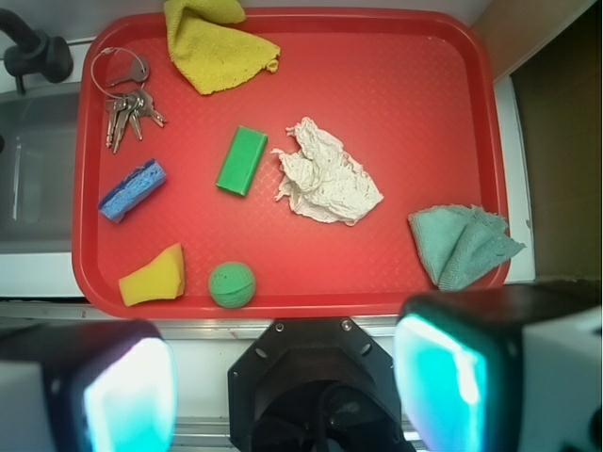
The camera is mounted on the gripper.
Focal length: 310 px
point (178, 66) distance from lens (cm): 30
range to point (27, 265) (cm): 29
depth of point (415, 184) (cm): 30
point (275, 188) depth estimate (cm): 30
real distance point (380, 78) to point (163, 264) (cm): 28
